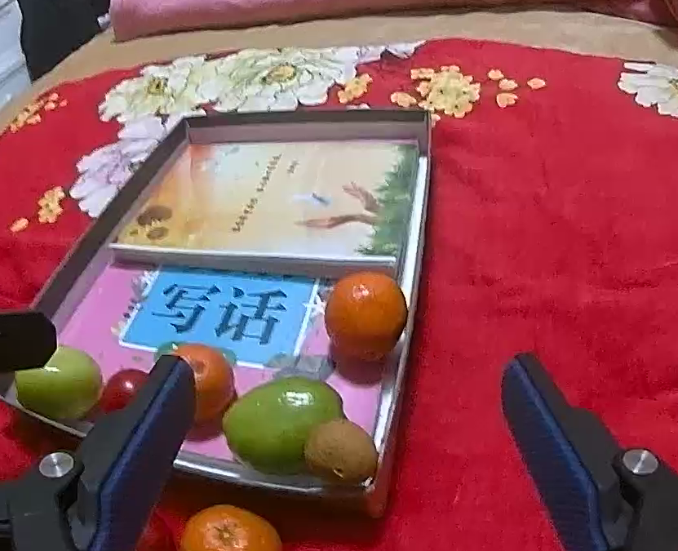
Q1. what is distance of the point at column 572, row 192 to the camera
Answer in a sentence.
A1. Along the camera's viewing axis, the point at column 572, row 192 is 31.2 cm out.

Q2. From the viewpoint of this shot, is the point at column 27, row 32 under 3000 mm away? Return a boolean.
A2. true

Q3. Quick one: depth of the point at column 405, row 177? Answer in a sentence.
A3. Relative to the camera, the point at column 405, row 177 sits at a depth of 35.3 cm.

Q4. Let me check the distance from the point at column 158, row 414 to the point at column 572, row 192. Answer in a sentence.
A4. The point at column 158, row 414 and the point at column 572, row 192 are 30.4 cm apart.

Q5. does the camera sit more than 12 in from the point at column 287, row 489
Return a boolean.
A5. false

